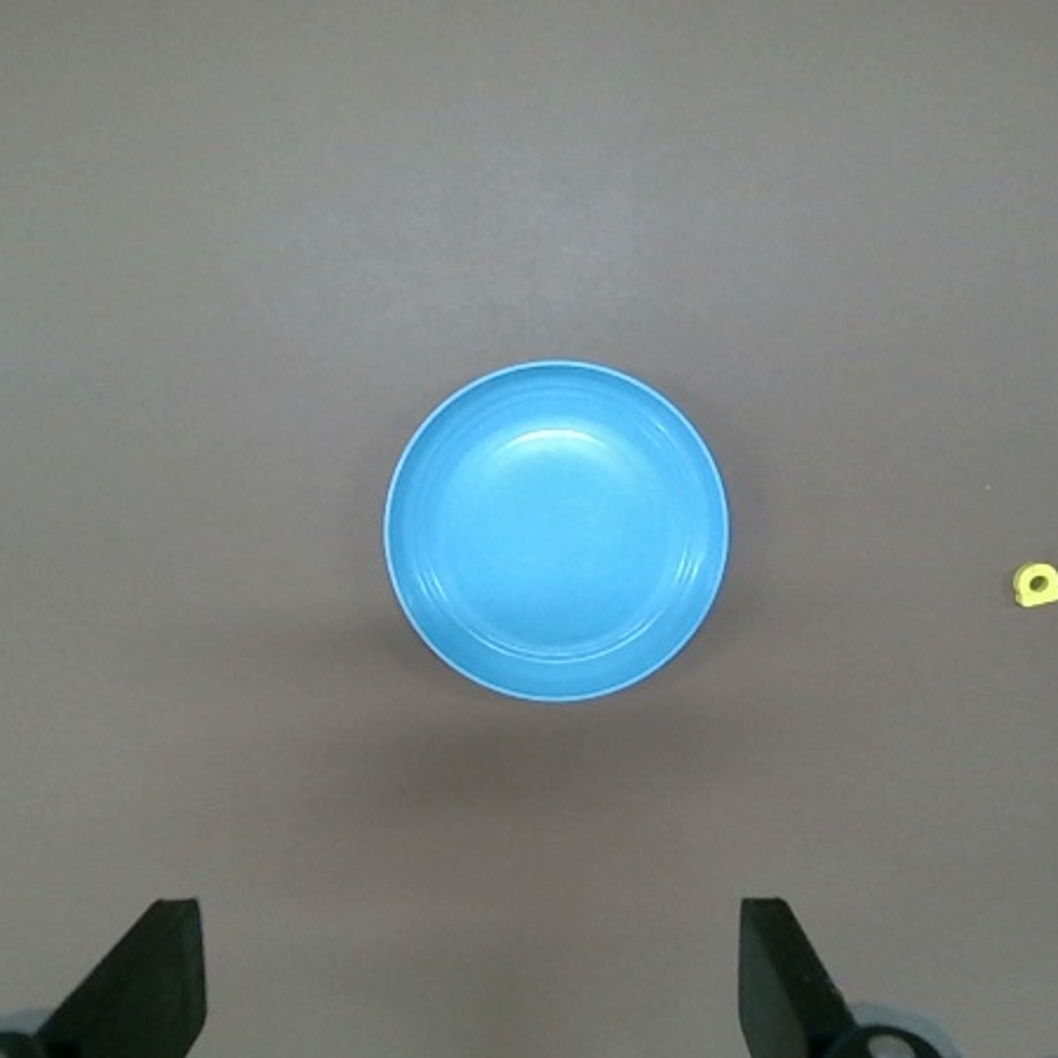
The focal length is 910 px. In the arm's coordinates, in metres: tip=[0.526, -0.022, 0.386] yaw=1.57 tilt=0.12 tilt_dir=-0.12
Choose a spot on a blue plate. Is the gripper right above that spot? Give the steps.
Blue plate: at (558, 532)
Spot straight below the gripper: (523, 545)
Offset right in the picture ≈ 0.021 m
Offset up in the picture ≈ 0.008 m
Picture right, in the arm's axes = (cos(yaw), sin(yaw)) = (cos(1.57), sin(1.57)) = (0.001, 1.000)
Picture up, in the arm's axes = (-sin(yaw), cos(yaw)) = (-1.000, 0.001)
Move = offset right * picture right + offset up * picture up = 0.021 * (0.001, 1.000) + 0.008 * (-1.000, 0.001) = (-0.008, 0.021) m
Target = tip + move = (0.526, -0.022) + (-0.008, 0.021) = (0.518, -0.001) m
Distance to move = sqrt((-0.008)^2 + 0.021^2) = 0.022 m
Lined up (within 0.02 m)? 0.022 >= 0.02, so no
